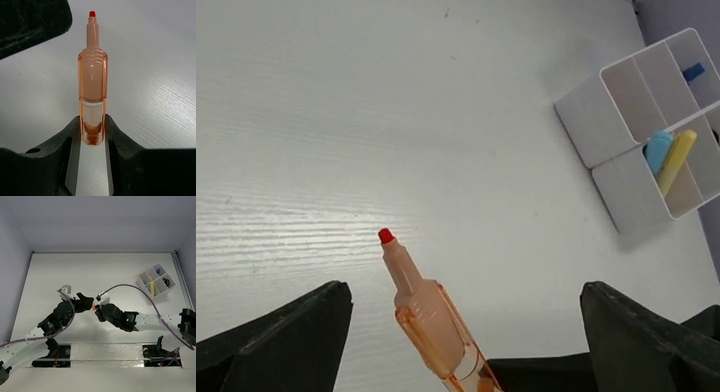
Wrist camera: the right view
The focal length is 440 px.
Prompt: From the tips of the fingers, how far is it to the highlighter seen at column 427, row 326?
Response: Roughly 2.2 inches

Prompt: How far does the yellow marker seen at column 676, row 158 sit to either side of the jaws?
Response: Right: 8.5 inches

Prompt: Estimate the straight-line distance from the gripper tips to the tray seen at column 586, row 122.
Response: Roughly 16.1 inches

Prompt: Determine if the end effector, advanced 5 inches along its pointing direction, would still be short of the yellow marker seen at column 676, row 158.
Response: Yes

